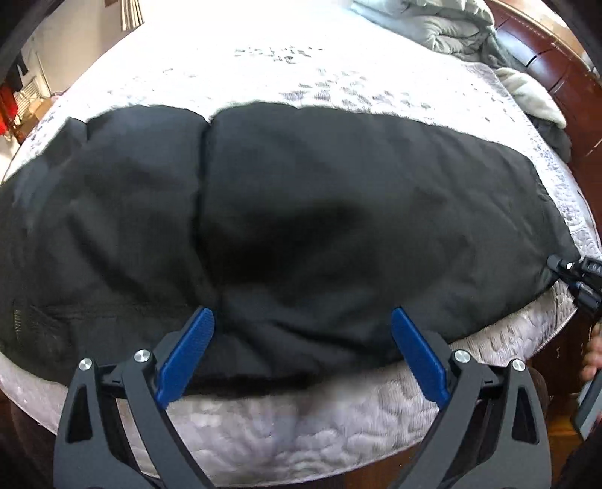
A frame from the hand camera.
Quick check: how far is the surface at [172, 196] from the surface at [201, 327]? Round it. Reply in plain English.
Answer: It's about 0.07 m.
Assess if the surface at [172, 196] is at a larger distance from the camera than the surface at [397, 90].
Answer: No.
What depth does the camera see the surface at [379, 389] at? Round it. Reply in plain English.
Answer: It's 0.12 m away.
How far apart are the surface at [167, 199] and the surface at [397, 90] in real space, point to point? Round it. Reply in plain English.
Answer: I'd say 0.34 m.
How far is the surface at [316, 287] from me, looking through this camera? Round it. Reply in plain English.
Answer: The surface at [316, 287] sits about 0.12 m away.
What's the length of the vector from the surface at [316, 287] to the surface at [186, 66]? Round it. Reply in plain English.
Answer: Just about 0.40 m.
